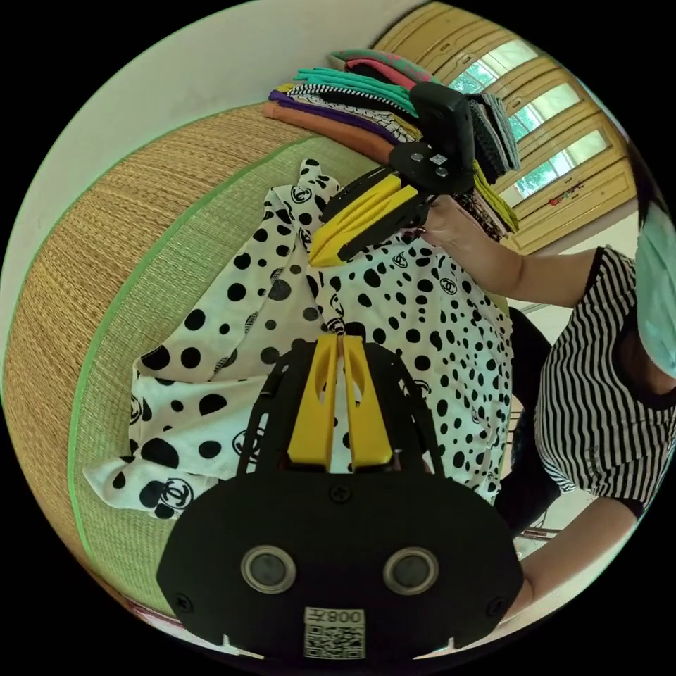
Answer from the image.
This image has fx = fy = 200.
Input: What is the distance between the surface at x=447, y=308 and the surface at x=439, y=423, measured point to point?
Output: Roughly 248mm.
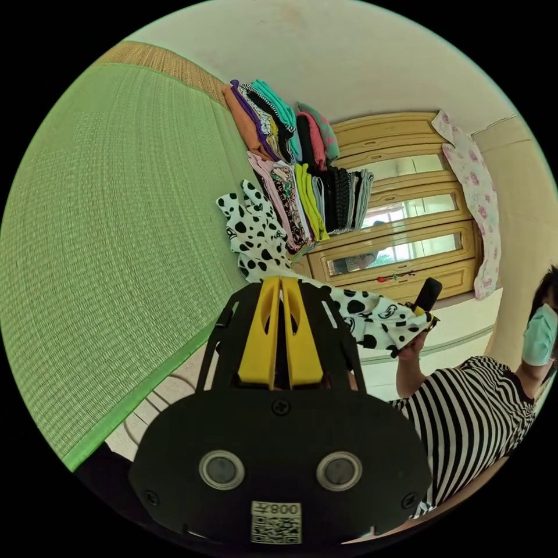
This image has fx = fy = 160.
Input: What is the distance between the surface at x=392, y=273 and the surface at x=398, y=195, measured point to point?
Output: Roughly 858mm.
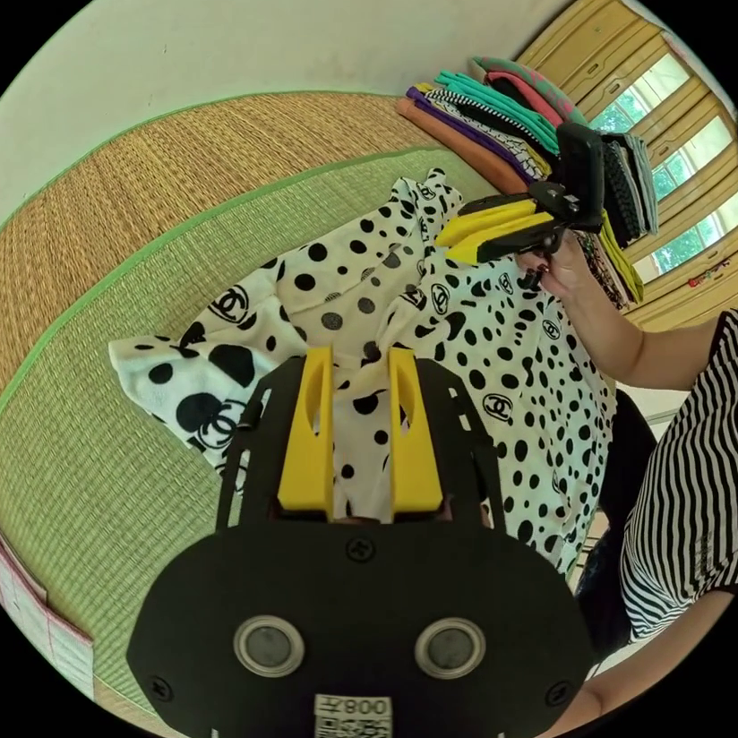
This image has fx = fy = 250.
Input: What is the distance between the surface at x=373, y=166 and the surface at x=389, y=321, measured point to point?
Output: Roughly 330mm.
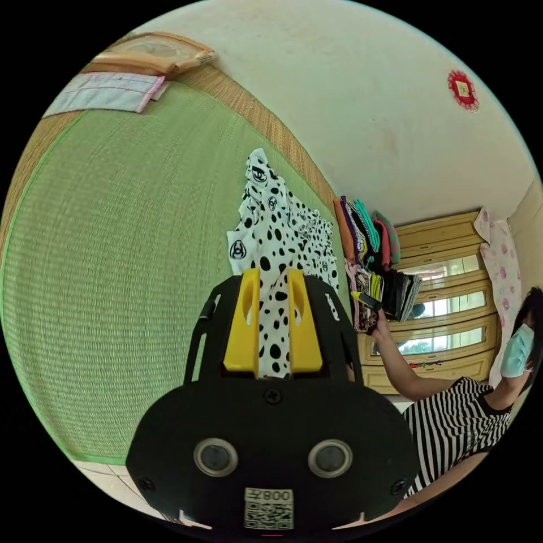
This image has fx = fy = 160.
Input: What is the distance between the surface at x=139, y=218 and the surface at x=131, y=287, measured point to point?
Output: Roughly 104mm.
